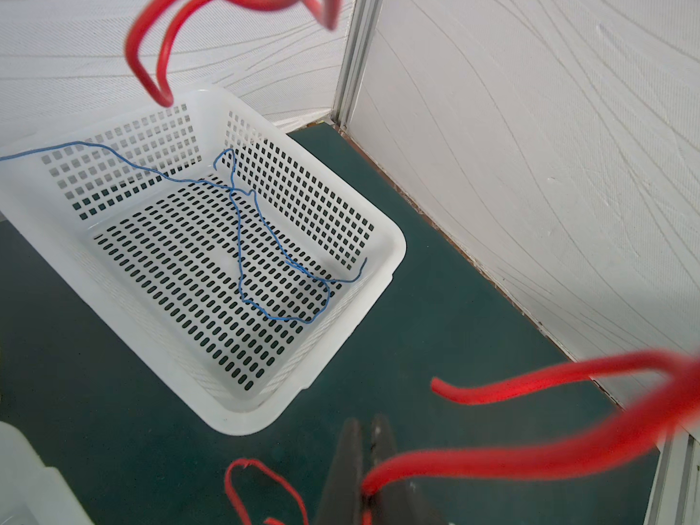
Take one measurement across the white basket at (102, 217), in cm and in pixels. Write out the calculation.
Physical span ~ 26.9 cm
Edges: (102, 318), (285, 135)
Apparent span = sqrt((285 - 102)**2 + (318 - 135)**2) = 259 px
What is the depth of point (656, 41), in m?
0.329
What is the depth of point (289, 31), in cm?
47.8
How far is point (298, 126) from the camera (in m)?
0.625
